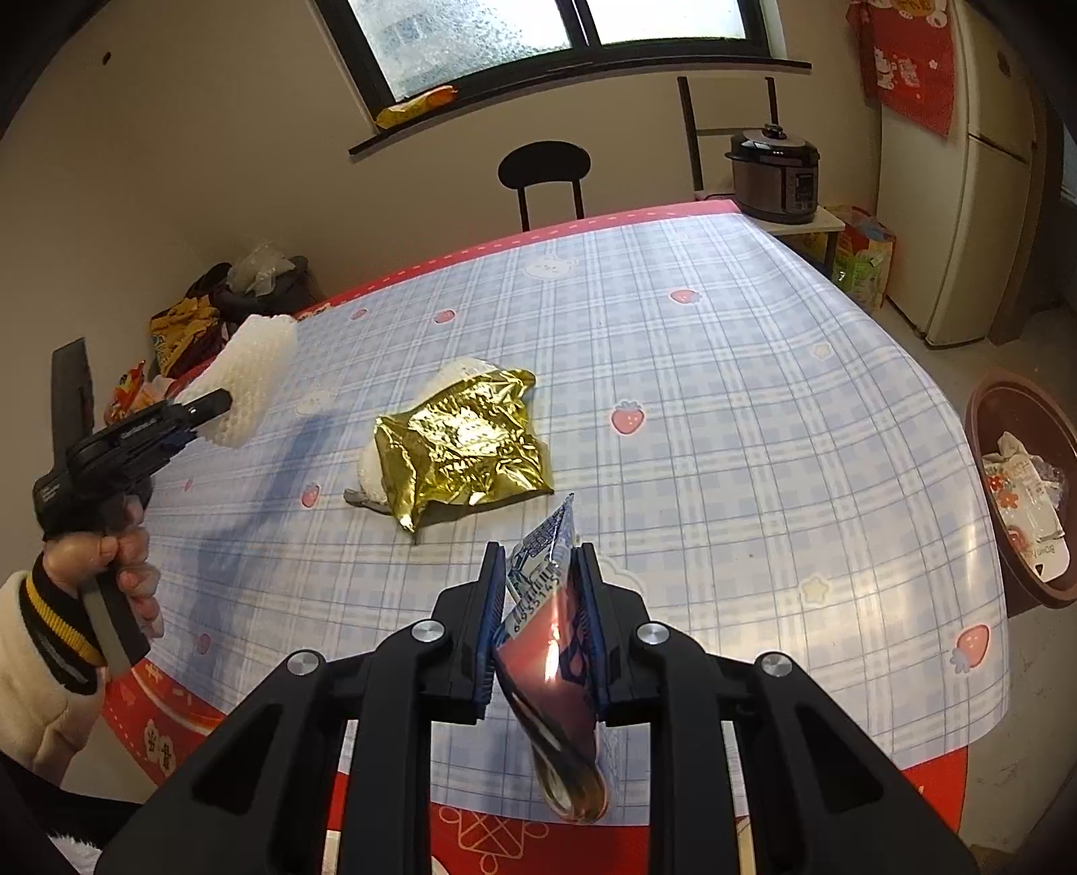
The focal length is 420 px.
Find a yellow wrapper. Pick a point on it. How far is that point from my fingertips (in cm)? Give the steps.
Where the fingertips would meet: at (539, 562), depth ≈ 12.9 cm
Yellow wrapper: at (465, 447), depth ≈ 29.2 cm
Ahead = object depth - fingertip depth = 29.2 - 12.9 = 16.3 cm
Right of the fingertips ≈ -5.1 cm
Down from the fingertips ≈ -3.6 cm
Straight-line distance = √(ahead² + right² + down²) = √(16.3² + (-5.1)² + (-3.6)²) = 17.5 cm
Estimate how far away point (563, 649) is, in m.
0.079
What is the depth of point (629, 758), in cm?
16.9
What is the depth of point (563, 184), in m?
1.146
